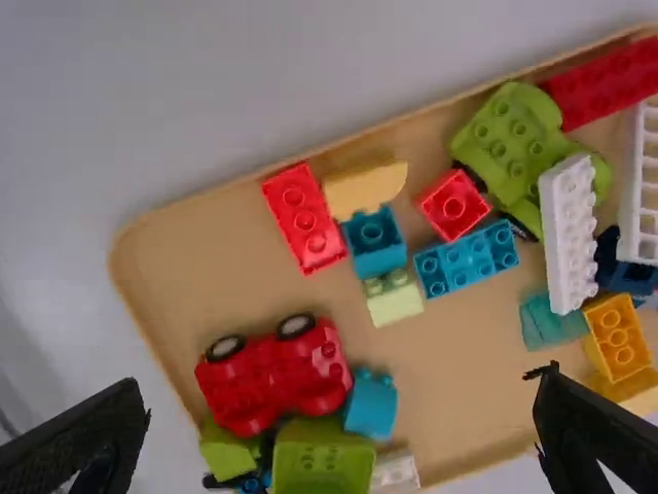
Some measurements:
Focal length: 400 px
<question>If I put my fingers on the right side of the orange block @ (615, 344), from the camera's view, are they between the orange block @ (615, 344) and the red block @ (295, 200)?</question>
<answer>No</answer>
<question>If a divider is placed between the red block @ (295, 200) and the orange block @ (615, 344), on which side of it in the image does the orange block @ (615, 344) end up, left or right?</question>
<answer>Right</answer>
